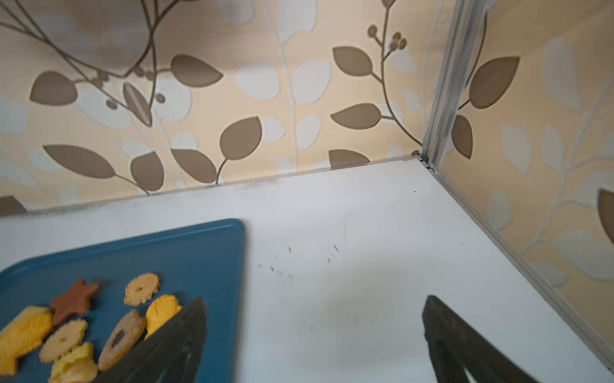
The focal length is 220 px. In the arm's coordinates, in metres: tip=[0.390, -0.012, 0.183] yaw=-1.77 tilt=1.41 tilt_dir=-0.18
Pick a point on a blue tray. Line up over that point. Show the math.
Blue tray: at (195, 256)
Spot straight below the gripper: below the picture
Gap right in the picture ≈ -0.205 m
Gap up in the picture ≈ 0.167 m
Picture right, in the arm's axes = (cos(yaw), sin(yaw)) = (cos(-1.77), sin(-1.77)) = (-0.198, -0.980)
Picture up, in the arm's axes = (-sin(yaw), cos(yaw)) = (0.980, -0.198)
Move = gap right × picture right + gap up × picture up = -0.205 × (-0.198, -0.980) + 0.167 × (0.980, -0.198) = (0.204, 0.168) m
Target = tip + move = (0.390, -0.012) + (0.204, 0.168) = (0.594, 0.156) m
Distance to move = √(0.204² + 0.168²) = 0.264 m
Lined up already (within 0.02 m)? 0.264 ≥ 0.02, so no
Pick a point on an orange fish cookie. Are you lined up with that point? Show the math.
Orange fish cookie: at (165, 306)
Spot straight below the gripper: below the picture
Gap right in the picture ≈ -0.201 m
Gap up in the picture ≈ 0.087 m
Picture right, in the arm's axes = (cos(yaw), sin(yaw)) = (cos(-1.77), sin(-1.77)) = (-0.198, -0.980)
Picture up, in the arm's axes = (-sin(yaw), cos(yaw)) = (0.980, -0.198)
Move = gap right × picture right + gap up × picture up = -0.201 × (-0.198, -0.980) + 0.087 × (0.980, -0.198) = (0.125, 0.180) m
Target = tip + move = (0.390, -0.012) + (0.125, 0.180) = (0.515, 0.168) m
Distance to move = √(0.125² + 0.180²) = 0.219 m
Lined up (within 0.02 m)? 0.219 ≥ 0.02, so no
